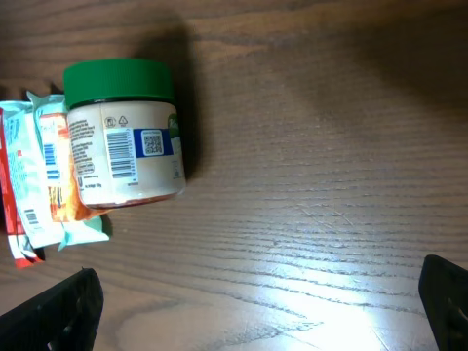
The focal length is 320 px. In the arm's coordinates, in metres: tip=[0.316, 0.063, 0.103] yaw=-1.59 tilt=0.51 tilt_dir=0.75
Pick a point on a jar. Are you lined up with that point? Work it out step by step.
Jar: at (122, 117)
Where the gripper would land: (318, 217)
Offset right in the image ≈ -0.102 m
Offset up in the image ≈ 0.061 m
Image right, in the arm's axes = (cos(yaw), sin(yaw)) = (cos(-1.59), sin(-1.59)) = (-0.019, -1.000)
Image up, in the arm's axes = (-sin(yaw), cos(yaw)) = (1.000, -0.019)
Move = offset right × image right + offset up × image up = -0.102 × (-0.019, -1.000) + 0.061 × (1.000, -0.019) = (0.063, 0.101) m
Goal = tip + move = (0.316, 0.063) + (0.063, 0.101) = (0.379, 0.164) m
Length of the move = √(0.063² + 0.101²) = 0.119 m
Lined up (within 0.02 m)? 0.119 ≥ 0.02, so no
